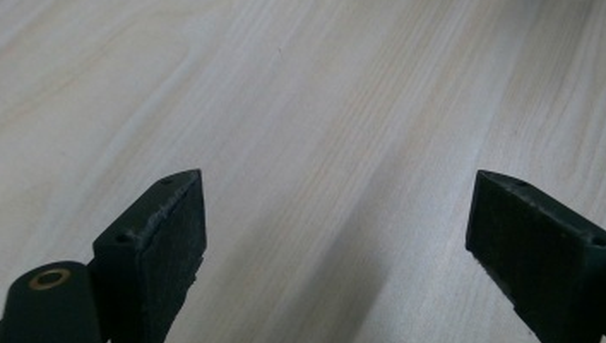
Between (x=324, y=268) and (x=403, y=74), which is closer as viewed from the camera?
(x=324, y=268)

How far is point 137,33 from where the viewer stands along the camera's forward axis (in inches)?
6.11

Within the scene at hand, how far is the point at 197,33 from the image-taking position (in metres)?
0.16

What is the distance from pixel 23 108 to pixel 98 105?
27 millimetres

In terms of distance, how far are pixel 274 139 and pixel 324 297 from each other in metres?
0.06

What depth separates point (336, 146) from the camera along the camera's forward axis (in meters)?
0.15

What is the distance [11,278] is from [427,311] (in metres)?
0.14

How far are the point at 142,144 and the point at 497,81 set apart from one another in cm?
15.4

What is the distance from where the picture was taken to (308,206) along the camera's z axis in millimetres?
138

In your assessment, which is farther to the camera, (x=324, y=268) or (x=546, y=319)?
(x=324, y=268)

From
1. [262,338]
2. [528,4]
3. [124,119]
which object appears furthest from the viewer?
[528,4]

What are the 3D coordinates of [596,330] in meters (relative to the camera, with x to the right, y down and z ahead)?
(0.054, 0.029, 0.067)

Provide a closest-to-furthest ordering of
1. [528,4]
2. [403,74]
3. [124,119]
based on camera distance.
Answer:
[124,119], [403,74], [528,4]

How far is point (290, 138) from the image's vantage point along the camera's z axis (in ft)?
0.48

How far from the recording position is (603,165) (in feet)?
0.52

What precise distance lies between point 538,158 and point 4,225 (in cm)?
20.4

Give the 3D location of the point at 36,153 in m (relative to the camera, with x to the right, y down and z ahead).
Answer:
(-0.096, -0.006, 0.134)

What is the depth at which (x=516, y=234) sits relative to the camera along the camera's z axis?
80 millimetres

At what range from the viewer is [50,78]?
0.473ft

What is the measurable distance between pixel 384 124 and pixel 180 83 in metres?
0.08

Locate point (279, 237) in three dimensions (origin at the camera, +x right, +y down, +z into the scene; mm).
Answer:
(-8, 24, 133)

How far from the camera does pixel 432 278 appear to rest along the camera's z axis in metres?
0.13

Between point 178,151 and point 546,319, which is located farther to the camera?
point 178,151
